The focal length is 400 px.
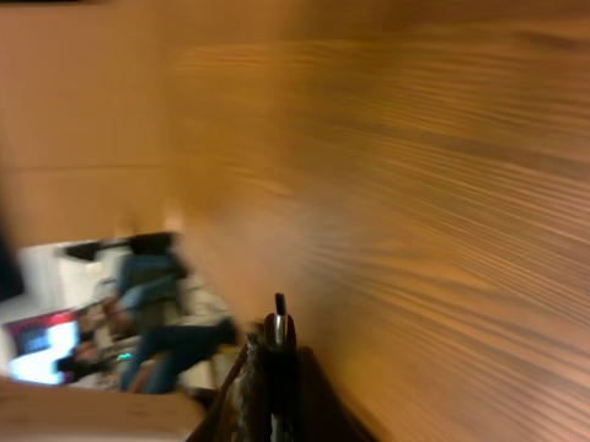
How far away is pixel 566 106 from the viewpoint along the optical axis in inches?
8.52

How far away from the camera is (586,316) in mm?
222

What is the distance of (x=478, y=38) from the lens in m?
0.251

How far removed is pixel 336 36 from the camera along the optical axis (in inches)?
13.96

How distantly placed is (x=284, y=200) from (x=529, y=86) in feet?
0.929

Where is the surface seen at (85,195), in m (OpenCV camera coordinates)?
(-0.481, -0.058, 0.905)

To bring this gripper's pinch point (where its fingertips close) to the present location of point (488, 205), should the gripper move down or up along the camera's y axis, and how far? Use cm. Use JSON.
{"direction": "up", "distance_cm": 4.4}

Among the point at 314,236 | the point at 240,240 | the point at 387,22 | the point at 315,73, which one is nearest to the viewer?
the point at 387,22

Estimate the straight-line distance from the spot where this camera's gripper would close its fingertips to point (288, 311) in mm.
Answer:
404

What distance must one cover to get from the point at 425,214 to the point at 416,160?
4.2 cm

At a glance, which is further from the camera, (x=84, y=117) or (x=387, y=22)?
(x=84, y=117)

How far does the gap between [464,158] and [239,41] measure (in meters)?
0.349

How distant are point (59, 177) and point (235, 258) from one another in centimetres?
54.5

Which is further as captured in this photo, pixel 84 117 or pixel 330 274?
pixel 84 117

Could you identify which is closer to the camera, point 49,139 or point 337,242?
point 337,242

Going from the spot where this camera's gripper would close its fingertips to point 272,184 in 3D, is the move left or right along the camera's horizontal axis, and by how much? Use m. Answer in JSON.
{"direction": "left", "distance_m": 0.026}

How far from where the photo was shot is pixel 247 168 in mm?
528

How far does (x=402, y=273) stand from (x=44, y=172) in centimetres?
85.0

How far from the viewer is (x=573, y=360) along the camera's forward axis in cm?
23.0

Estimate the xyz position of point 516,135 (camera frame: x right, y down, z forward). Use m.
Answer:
(0.133, -0.051, 0.240)

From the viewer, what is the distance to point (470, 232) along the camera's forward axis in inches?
10.76

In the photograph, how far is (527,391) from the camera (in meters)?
0.255

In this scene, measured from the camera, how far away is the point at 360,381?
39.2 cm

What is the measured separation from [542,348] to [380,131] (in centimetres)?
19.2

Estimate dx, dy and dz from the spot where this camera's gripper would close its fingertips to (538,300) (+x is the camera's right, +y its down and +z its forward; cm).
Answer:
(14.9, 1.4, 14.7)

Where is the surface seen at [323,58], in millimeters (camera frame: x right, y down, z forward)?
(27, -153, 373)

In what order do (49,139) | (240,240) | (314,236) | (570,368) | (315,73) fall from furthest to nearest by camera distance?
(49,139), (240,240), (314,236), (315,73), (570,368)
